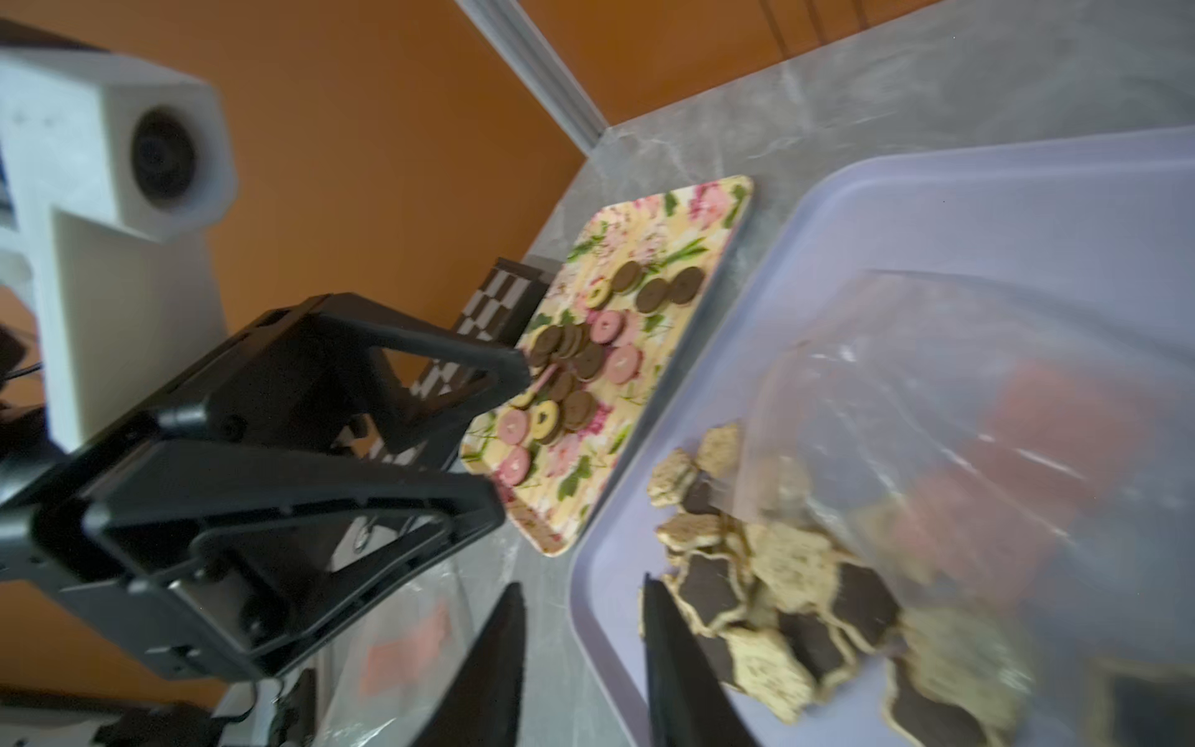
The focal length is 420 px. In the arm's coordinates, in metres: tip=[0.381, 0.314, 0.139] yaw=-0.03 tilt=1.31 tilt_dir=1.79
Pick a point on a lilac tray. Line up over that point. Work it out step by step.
Lilac tray: pixel (1068, 219)
Going straight down, the gripper lands at: (775, 672)
Error right in the image ≈ 0.158 m
Error up in the image ≈ 0.133 m
Image right, in the arm's axes = (cos(yaw), sin(yaw)) = (cos(-0.03), sin(-0.03)) = (1.000, -0.030)
Image up, in the arm's axes = (-sin(yaw), cos(yaw)) = (0.030, 1.000)
Move = error right × image right + error up × image up = 0.158 × (1.000, -0.030) + 0.133 × (0.030, 1.000) = (0.162, 0.128) m
New position = tip + move = (0.381, 0.314) + (0.162, 0.128) = (0.543, 0.442) m
Length of the move = √(0.162² + 0.128²) = 0.206 m
Lined up already (within 0.02 m)? 0.206 ≥ 0.02, so no
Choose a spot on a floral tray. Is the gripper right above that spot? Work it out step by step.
Floral tray: pixel (674, 229)
Going straight down, the gripper lands at: (775, 672)
Error right in the image ≈ -0.004 m
Error up in the image ≈ 0.308 m
Image right, in the arm's axes = (cos(yaw), sin(yaw)) = (cos(-0.03), sin(-0.03)) = (1.000, -0.030)
Image up, in the arm's axes = (-sin(yaw), cos(yaw)) = (0.030, 1.000)
Move = error right × image right + error up × image up = -0.004 × (1.000, -0.030) + 0.308 × (0.030, 1.000) = (0.005, 0.308) m
New position = tip + move = (0.381, 0.314) + (0.005, 0.308) = (0.386, 0.622) m
Length of the move = √(0.005² + 0.308²) = 0.308 m
Lined up (within 0.02 m)? 0.308 ≥ 0.02, so no
